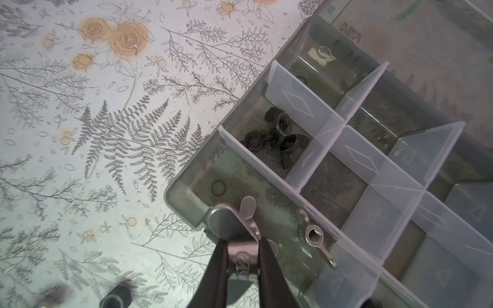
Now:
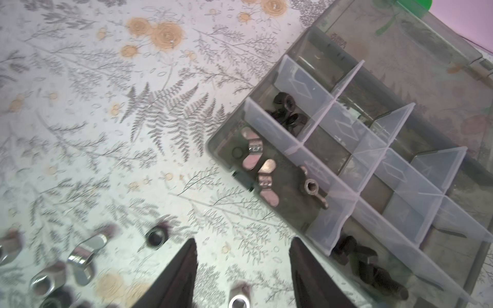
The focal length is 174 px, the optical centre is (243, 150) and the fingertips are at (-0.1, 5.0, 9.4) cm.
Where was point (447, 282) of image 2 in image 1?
out of view
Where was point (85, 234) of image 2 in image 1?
[30, 298]
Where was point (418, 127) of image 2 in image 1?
[463, 150]
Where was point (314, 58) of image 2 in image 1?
[317, 57]
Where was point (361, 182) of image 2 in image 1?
[385, 243]
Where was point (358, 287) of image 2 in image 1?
out of view
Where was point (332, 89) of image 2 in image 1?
[341, 100]
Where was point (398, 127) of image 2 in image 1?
[439, 159]
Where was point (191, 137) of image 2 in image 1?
[159, 169]
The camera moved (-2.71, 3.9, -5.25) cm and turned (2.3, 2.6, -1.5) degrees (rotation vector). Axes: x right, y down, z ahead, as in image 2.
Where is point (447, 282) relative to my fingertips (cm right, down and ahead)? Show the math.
In image 1: out of view, so can't triangulate
Depth by eye ≈ 17.1 cm
Right of the camera ≈ 20.1 cm
Down from the camera ≈ 12.2 cm
From the fingertips = (right, down, depth) − fingertips = (20.1, 12.2, 17.1) − (-0.1, 5.0, 9.4) = (20.2, 7.2, 7.7) cm
Between the fingers? no
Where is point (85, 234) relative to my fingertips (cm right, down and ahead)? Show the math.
In image 1: (30, 298)
Lens distortion: small
With the camera's turn undone = (30, 298) rotated by (-2.3, -2.6, 1.5) degrees = (-4, 314)
Disparity in x = -4 − 85 = -89 px
Pixels from centre = -4 − 243 = -247 px
Depth = (focal length × move right − pixels from centre × move ahead) / disparity = (174 × (-2.71) − (-247) × (-5.25)) / (-89) = (-471.54 − 1296.75) / (-89) = -1768.29 / (-89) = 19.9 cm
Right of the camera ≈ -18.2 cm
Down from the camera ≈ 9.1 cm
From the fingertips = (right, down, depth) − fingertips = (-18.2, 9.1, 19.9) − (-0.1, 5.0, 9.4) = (-18.1, 4.1, 10.5) cm
Between the fingers? no
